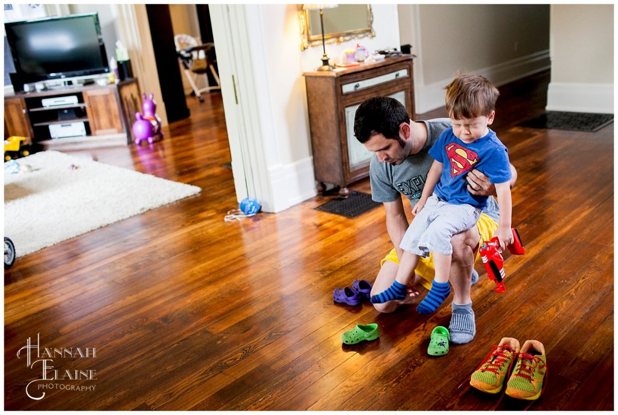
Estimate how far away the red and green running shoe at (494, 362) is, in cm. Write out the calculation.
Edges: (507, 337), (483, 392)
True span parallel to the image plane: about 19.2 cm
Apparent span = sqrt((507 - 483)^2 + (392 - 337)^2) = 60 px
Focal length: about 590 px
Depth = focal length * true span / apparent span = 590 * 19.2 / 60 = 188.8 cm
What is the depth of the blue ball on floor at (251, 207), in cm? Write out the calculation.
Edges: (239, 206), (261, 206)
True span parallel to the image plane: about 13.9 cm
Apparent span = 261 - 239 = 22 px
Depth = focal length * true span / apparent span = 590 * 13.9 / 22 = 372.8 cm
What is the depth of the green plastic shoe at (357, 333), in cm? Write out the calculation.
Edges: (340, 337), (379, 329)
True span parallel to the image plane: about 14.7 cm
Apparent span = sqrt((379 - 340)^2 + (337 - 329)^2) = 40 px
Depth = focal length * true span / apparent span = 590 * 14.7 / 40 = 216.8 cm
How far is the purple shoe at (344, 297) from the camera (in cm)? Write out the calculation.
Edges: (332, 293), (360, 299)
True span parallel to the image plane: about 12.3 cm
Apparent span = sqrt((360 - 332)^2 + (299 - 293)^2) = 29 px
Depth = focal length * true span / apparent span = 590 * 12.3 / 29 = 250.2 cm
